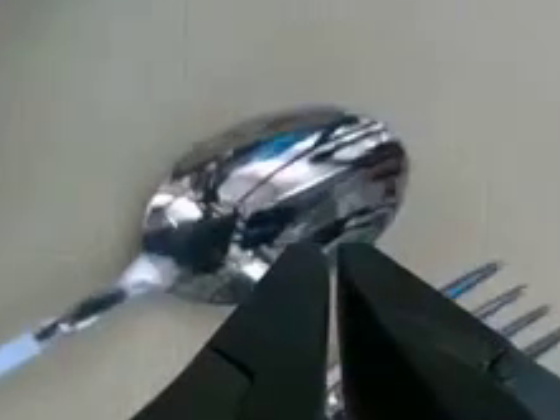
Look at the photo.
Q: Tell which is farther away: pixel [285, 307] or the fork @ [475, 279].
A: the fork @ [475, 279]
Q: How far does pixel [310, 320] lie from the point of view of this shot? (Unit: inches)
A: 3.2 inches
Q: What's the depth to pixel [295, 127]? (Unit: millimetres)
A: 158 millimetres
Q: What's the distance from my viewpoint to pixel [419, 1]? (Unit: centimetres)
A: 16.4 centimetres
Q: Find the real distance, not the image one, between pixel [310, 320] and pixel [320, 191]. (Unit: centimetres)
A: 7.6 centimetres
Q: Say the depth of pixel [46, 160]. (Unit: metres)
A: 0.157 metres
